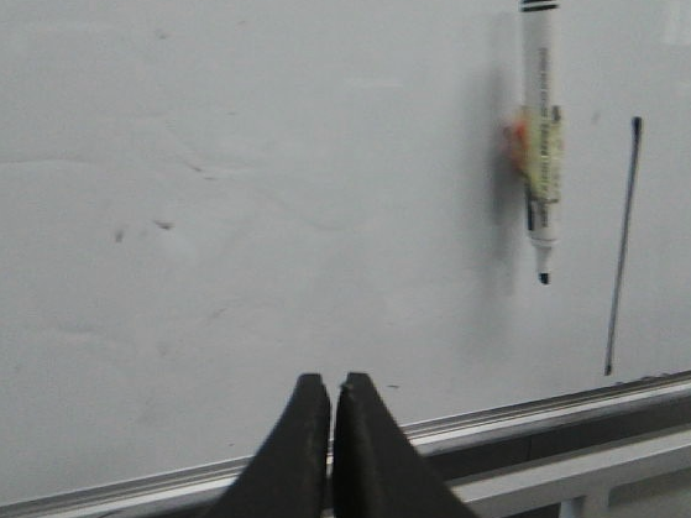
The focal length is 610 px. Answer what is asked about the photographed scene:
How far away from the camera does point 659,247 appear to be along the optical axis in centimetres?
35.6

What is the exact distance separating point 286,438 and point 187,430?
20.7 cm

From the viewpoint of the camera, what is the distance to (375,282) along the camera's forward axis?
11.42 inches

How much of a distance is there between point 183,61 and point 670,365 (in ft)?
1.126

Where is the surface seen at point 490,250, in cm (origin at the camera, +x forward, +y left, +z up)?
(31.0, -7.3, 0.4)

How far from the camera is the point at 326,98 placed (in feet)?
0.830

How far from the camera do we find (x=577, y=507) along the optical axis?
39.9 cm

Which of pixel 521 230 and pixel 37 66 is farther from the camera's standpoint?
pixel 521 230

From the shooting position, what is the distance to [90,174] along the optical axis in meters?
0.227

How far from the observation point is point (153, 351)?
259 mm

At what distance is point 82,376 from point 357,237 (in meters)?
0.130

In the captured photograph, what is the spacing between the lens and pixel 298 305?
0.278 m

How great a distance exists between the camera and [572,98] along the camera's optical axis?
0.991 ft

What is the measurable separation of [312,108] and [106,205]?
0.090 metres

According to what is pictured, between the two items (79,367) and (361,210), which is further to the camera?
(361,210)

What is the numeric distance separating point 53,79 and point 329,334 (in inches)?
6.18

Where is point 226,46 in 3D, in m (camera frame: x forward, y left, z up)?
(0.231, 0.045, 0.081)

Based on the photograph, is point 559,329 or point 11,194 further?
point 559,329

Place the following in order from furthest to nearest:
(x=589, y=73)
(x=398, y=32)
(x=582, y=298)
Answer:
(x=582, y=298) → (x=589, y=73) → (x=398, y=32)

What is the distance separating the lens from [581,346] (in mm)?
357

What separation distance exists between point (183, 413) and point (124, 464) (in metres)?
0.033

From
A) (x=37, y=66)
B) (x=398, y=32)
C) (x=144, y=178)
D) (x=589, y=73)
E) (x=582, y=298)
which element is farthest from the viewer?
(x=582, y=298)

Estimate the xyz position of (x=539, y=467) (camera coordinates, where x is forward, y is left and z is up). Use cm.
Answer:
(38.3, -11.9, -12.8)
